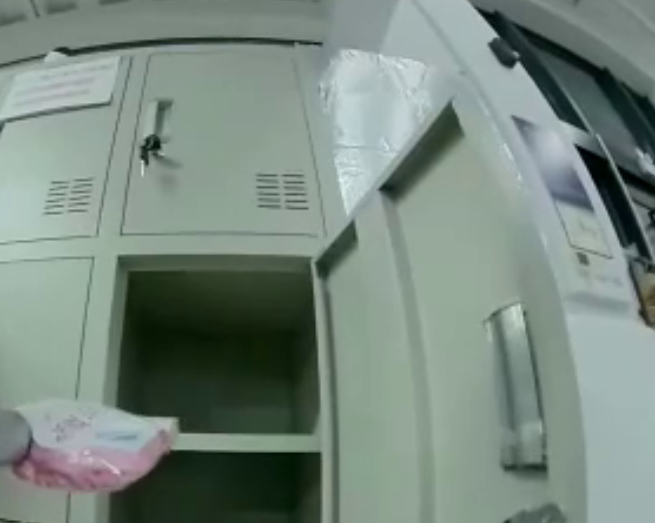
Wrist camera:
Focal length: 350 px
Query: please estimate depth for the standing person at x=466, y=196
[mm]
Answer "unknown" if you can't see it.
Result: unknown
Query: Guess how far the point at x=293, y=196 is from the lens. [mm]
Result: 493 mm
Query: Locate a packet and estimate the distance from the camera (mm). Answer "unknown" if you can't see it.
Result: x=90, y=446, 119 mm
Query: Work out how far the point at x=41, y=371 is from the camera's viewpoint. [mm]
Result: 285 mm
